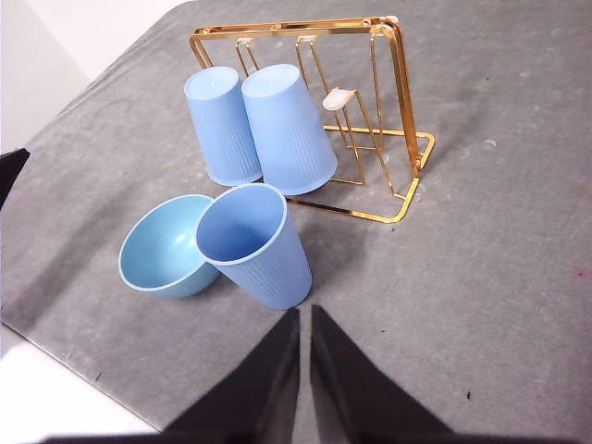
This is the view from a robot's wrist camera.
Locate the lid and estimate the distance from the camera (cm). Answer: not in frame
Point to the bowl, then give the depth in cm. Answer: 166,244, 47 centimeters
